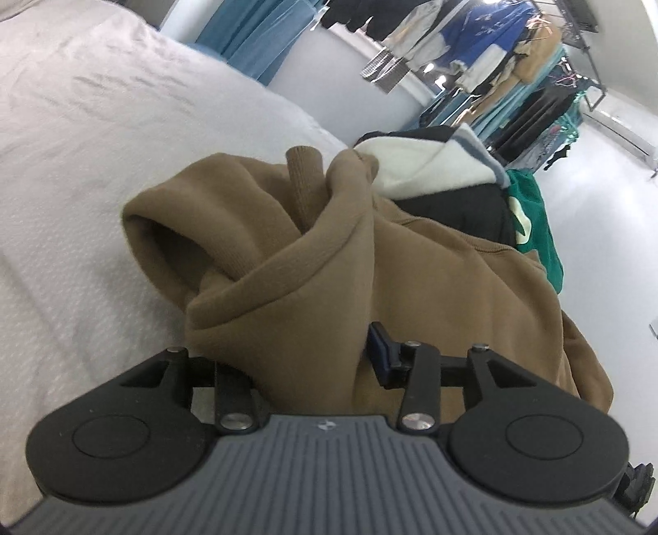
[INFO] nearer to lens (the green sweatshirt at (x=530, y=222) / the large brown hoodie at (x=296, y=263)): large brown hoodie
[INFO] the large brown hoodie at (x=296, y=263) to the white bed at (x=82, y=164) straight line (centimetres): 25.1
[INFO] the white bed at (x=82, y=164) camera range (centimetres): 19.7
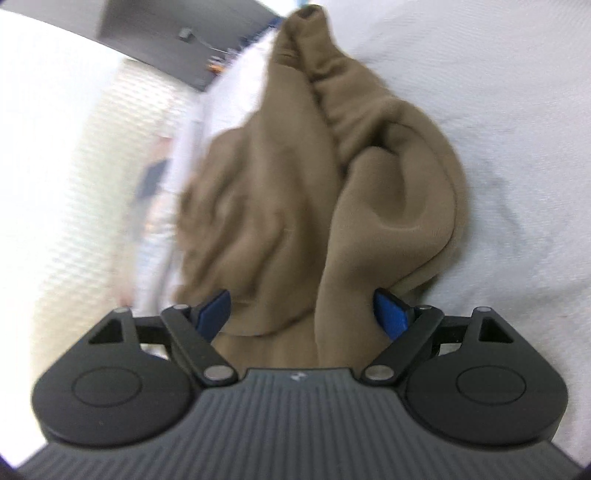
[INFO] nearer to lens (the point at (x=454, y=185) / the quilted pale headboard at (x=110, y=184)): point at (x=454, y=185)
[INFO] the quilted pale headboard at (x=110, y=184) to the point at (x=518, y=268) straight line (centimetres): 120.1
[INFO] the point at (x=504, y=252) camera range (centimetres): 15.0
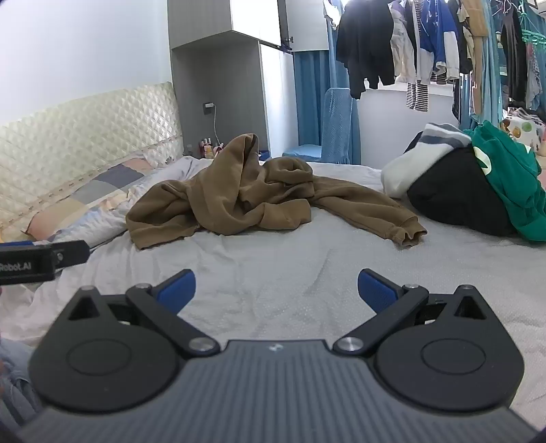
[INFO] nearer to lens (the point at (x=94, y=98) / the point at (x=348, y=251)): point at (x=348, y=251)
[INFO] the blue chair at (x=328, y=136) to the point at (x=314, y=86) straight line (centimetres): 101.4
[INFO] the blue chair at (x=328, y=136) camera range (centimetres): 180.4
